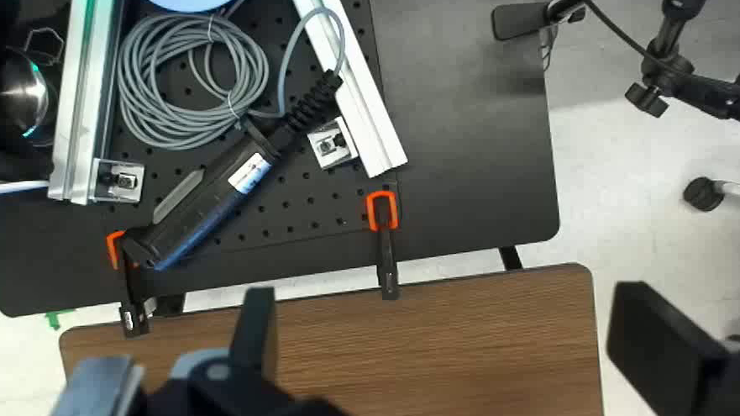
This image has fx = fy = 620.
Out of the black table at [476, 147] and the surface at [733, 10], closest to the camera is the black table at [476, 147].
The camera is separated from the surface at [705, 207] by 134.9 cm.
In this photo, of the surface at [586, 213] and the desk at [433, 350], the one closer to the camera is the desk at [433, 350].
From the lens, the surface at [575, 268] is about 70.7 cm away.
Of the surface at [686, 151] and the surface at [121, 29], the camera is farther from the surface at [686, 151].
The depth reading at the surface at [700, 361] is 12.1 cm.
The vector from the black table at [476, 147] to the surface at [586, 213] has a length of 84.4 cm.
